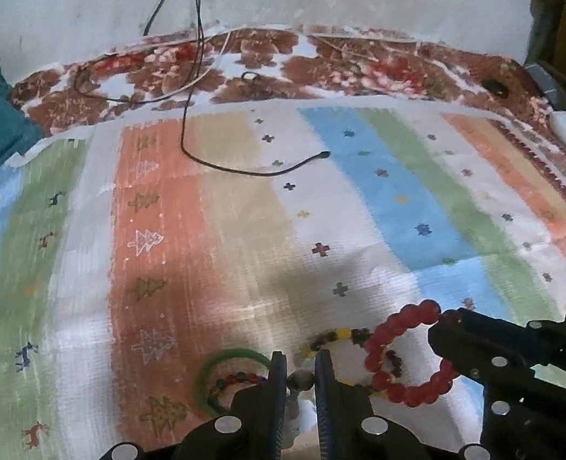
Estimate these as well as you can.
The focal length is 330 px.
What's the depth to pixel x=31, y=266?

Somewhere near 32.4 centimeters.

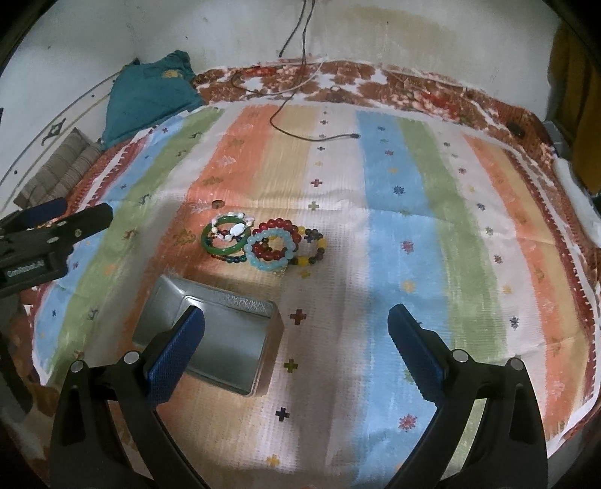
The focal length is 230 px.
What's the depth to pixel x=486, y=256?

Somewhere near 29.1 centimeters.

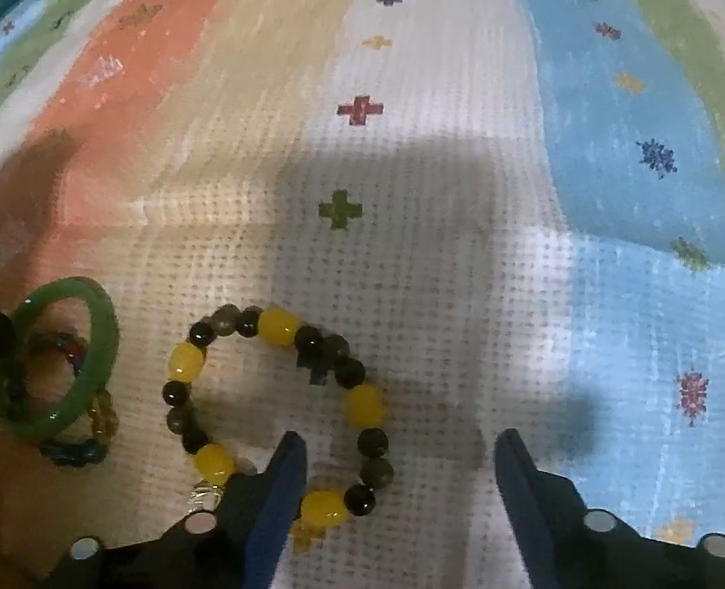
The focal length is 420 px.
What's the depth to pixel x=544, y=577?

Somewhere near 6.3 centimeters.

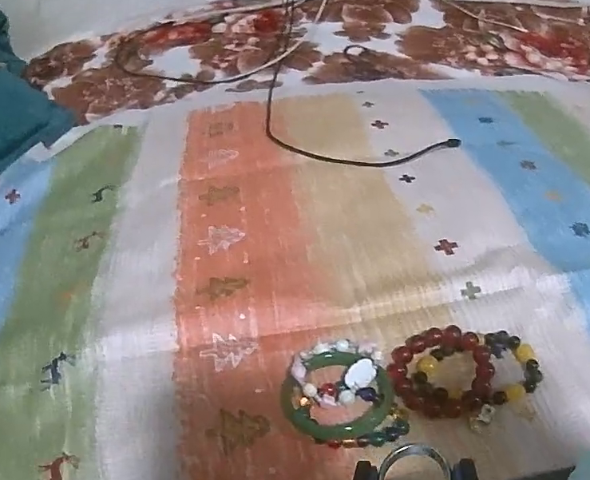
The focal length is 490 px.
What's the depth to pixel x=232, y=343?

Somewhere near 35.5 centimeters.

